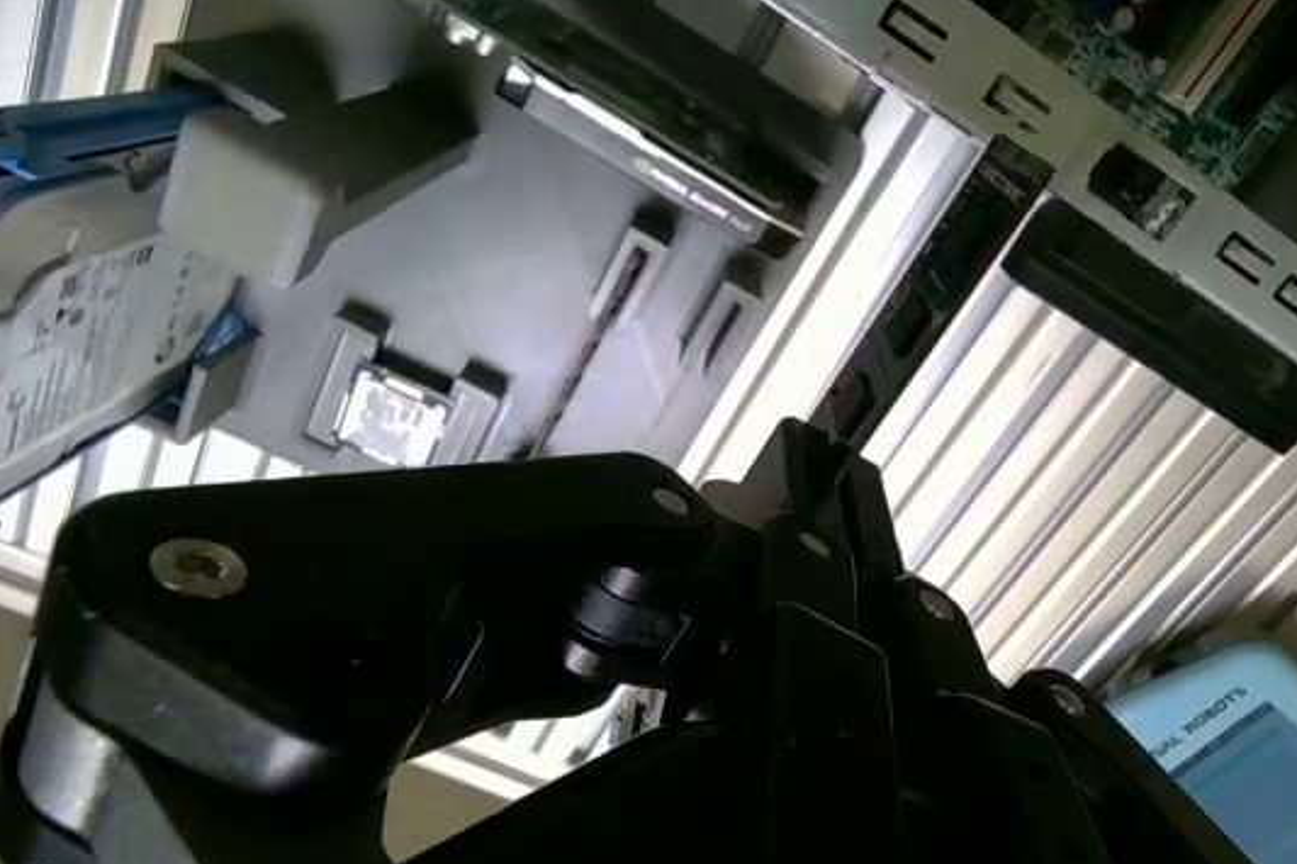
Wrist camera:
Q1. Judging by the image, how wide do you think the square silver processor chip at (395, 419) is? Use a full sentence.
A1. From the image, the width of the square silver processor chip at (395, 419) is estimated at 3.6 centimeters.

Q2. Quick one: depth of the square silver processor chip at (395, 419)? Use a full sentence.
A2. The square silver processor chip at (395, 419) appears at a camera distance of 35.8 centimeters.

